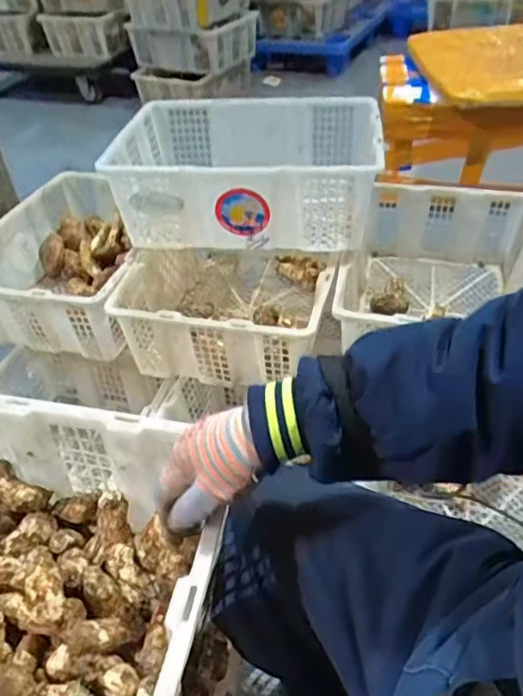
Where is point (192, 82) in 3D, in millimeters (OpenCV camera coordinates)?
(-273, -1046, 2188)

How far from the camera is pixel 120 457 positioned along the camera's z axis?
0.535 metres

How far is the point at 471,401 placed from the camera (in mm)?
351

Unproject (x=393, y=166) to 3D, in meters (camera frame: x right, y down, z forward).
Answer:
(0.373, -0.514, 1.568)

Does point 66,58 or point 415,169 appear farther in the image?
point 66,58

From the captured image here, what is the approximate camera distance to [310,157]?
3.908 feet

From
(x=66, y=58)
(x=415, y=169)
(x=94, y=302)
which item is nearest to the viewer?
(x=94, y=302)

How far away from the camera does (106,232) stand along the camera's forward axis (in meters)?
1.167

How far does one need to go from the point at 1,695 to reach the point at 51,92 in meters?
2.563

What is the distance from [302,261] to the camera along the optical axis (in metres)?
1.197

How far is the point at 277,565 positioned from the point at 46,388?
0.813m

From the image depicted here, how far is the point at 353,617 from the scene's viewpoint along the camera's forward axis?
1.431 ft

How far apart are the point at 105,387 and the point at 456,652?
0.910 metres

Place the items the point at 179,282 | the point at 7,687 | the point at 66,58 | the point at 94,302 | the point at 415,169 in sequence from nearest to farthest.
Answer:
the point at 7,687 < the point at 94,302 < the point at 179,282 < the point at 415,169 < the point at 66,58

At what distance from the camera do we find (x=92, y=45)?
7.423 ft

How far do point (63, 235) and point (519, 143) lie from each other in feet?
4.056

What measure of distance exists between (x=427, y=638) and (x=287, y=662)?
0.145 meters

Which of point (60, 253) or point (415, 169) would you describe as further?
point (415, 169)

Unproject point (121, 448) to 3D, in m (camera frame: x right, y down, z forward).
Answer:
(-0.133, 0.095, 0.528)

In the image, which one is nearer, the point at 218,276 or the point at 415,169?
the point at 218,276

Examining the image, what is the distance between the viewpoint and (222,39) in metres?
2.070

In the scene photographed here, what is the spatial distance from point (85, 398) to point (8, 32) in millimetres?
1928

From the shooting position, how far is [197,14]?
6.624 feet
